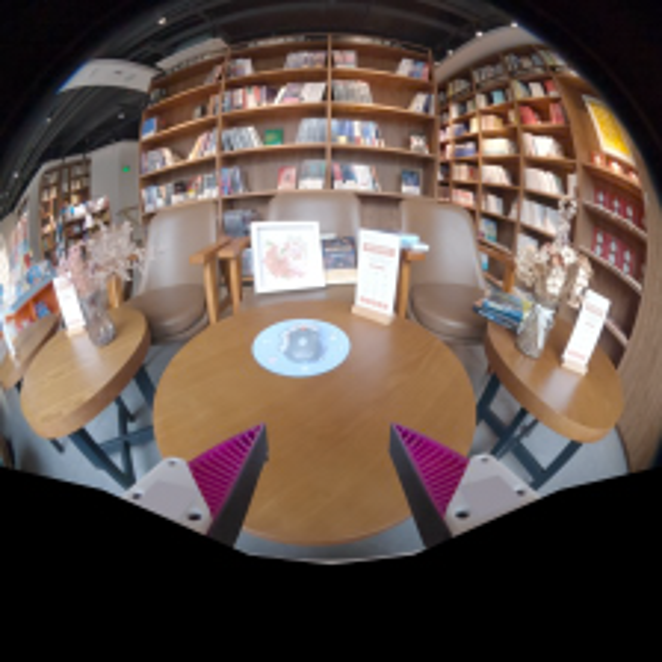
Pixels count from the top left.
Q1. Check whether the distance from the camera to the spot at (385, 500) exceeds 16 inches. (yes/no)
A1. No

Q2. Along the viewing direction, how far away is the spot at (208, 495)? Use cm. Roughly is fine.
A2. 8 centimetres

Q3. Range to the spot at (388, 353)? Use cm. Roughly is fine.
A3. 52 centimetres

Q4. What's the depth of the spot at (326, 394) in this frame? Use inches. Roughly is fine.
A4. 17 inches

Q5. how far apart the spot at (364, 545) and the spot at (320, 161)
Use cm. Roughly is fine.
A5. 222 centimetres

